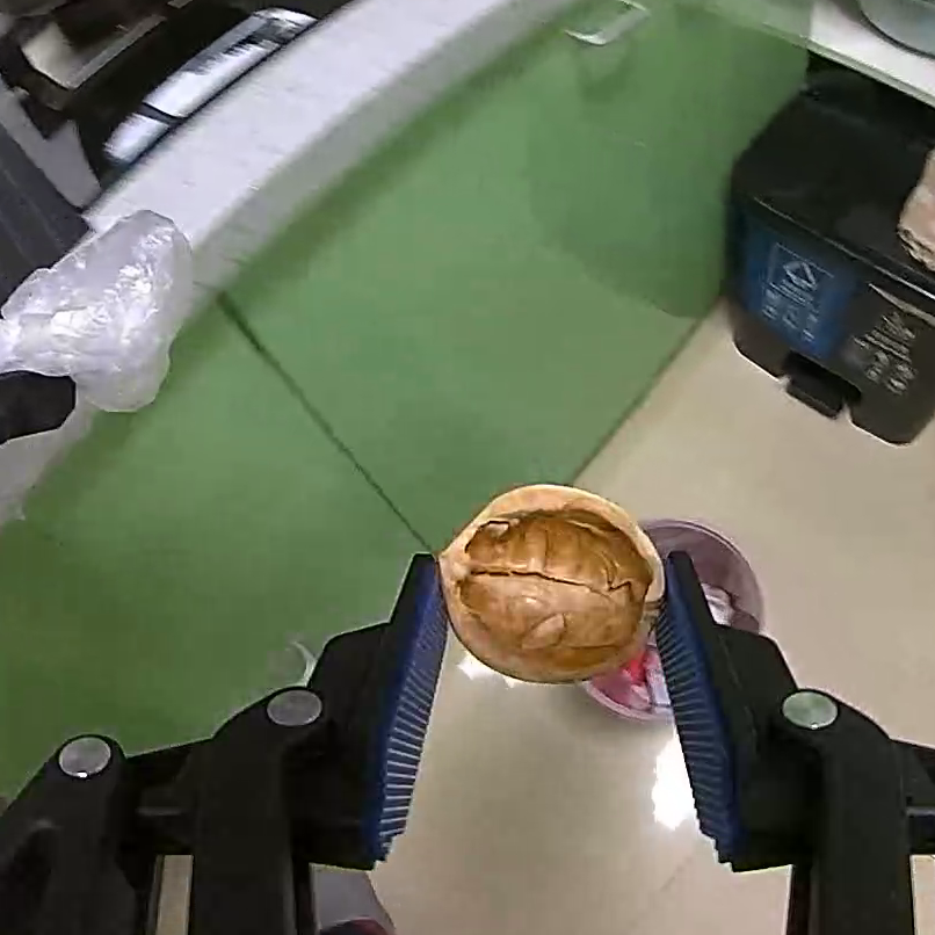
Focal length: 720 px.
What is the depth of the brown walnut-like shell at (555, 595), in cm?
12.4
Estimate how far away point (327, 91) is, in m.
0.359
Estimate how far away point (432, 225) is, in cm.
47.4
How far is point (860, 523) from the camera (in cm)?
97.7
